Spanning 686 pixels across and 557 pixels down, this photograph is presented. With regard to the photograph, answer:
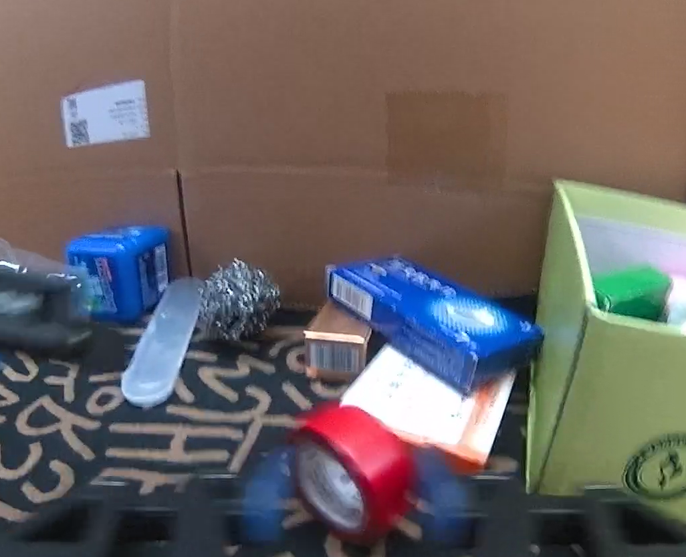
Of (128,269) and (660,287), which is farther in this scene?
(128,269)

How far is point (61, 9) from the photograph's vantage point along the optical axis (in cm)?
28.3

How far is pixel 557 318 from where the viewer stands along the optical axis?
7.39 inches

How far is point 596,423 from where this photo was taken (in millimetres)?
139

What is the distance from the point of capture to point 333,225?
311mm

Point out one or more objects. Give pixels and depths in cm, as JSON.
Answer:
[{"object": "blue box", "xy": [430, 315], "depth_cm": 23.1}, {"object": "orange-edged white pack", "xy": [430, 413], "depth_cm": 19.6}, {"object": "copper box", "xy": [336, 342], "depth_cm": 24.2}, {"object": "green box", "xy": [683, 420], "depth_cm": 12.7}, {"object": "red tape roll", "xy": [356, 473], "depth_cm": 12.2}]

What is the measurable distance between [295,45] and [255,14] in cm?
3.3

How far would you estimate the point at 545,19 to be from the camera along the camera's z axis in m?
0.236

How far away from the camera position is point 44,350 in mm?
123

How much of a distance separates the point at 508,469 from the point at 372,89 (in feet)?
0.703

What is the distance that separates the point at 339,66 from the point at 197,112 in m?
0.096

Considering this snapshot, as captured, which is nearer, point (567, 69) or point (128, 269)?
point (567, 69)

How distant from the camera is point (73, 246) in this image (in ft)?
0.968

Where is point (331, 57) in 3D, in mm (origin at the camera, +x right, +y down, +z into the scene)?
(-7, -130, 270)

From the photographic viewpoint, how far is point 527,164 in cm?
27.1

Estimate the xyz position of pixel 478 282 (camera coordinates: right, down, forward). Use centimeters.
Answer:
(8.5, 0.2, 30.6)

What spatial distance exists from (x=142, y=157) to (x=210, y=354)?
0.496 ft

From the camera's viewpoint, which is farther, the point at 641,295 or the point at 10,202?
the point at 10,202
